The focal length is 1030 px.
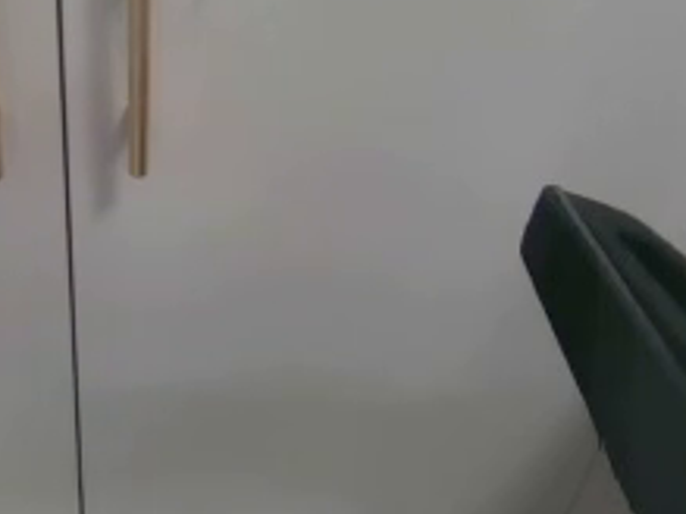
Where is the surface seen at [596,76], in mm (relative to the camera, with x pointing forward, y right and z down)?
(611, 133, -99)

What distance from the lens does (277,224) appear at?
62.7cm

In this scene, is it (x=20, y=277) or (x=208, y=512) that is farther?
(x=208, y=512)

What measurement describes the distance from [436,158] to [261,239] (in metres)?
0.112

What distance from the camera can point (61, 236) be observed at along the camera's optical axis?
59.1cm

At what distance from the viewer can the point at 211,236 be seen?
62.1 cm

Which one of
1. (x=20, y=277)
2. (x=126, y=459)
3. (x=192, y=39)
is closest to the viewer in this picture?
(x=192, y=39)

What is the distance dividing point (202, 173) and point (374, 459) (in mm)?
311

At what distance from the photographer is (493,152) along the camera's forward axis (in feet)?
2.070

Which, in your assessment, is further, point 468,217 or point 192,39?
point 468,217

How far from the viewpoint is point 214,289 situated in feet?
2.134

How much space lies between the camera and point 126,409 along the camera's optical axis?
70.6cm

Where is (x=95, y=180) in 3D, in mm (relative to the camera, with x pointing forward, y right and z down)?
(573, -142, -45)

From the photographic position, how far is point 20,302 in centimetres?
61.6

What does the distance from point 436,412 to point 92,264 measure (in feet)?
0.965

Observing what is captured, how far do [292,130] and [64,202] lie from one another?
137 mm

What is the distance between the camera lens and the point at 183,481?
0.773 meters

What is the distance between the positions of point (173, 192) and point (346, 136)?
0.336 feet

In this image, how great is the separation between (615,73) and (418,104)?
10.8 centimetres

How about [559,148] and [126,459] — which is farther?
[126,459]

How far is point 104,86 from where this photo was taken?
1.751 ft

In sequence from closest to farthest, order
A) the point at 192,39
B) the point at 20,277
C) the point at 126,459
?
1. the point at 192,39
2. the point at 20,277
3. the point at 126,459

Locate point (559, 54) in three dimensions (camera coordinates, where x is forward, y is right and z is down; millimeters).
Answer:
(595, 110, -109)
